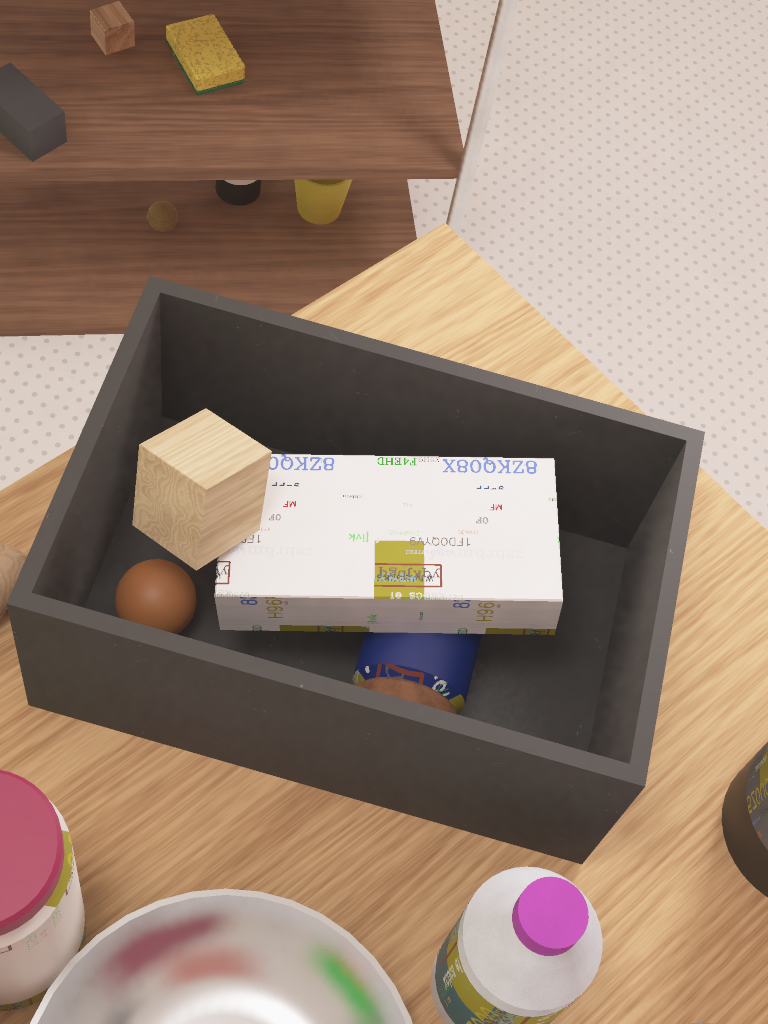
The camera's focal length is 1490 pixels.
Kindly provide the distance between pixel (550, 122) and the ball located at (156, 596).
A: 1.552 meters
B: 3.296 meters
A
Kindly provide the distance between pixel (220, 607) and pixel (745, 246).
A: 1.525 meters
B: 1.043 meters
A
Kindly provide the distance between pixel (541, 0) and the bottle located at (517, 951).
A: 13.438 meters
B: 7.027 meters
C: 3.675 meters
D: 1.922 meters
D
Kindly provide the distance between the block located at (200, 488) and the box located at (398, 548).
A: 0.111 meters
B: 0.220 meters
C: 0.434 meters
A
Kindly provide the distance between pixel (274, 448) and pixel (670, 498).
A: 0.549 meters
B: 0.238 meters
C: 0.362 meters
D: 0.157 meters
B
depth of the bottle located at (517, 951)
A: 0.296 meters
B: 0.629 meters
B
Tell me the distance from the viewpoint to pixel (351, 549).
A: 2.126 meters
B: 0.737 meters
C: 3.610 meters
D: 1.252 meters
B
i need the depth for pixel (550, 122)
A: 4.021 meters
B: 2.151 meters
B
